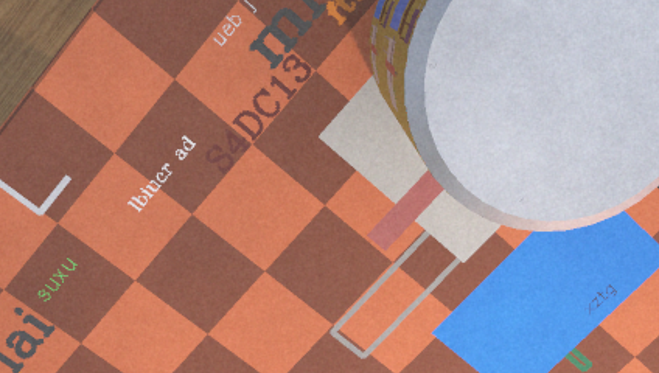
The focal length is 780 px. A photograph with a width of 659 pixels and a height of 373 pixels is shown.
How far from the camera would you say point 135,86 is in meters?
0.286

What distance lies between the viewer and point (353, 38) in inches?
11.18

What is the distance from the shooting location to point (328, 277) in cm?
30.8

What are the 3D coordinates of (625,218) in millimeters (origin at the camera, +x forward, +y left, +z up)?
(305, -117, -13)

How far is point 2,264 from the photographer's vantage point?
0.302 metres

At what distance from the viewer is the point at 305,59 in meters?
0.286

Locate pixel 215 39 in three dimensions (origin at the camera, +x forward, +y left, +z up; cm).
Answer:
(28.3, 4.0, 5.1)

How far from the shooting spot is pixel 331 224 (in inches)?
11.89

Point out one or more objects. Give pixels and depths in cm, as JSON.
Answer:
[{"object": "can", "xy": [547, 64], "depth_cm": 17.8}]

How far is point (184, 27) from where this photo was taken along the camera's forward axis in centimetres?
28.1

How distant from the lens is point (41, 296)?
1.003 ft
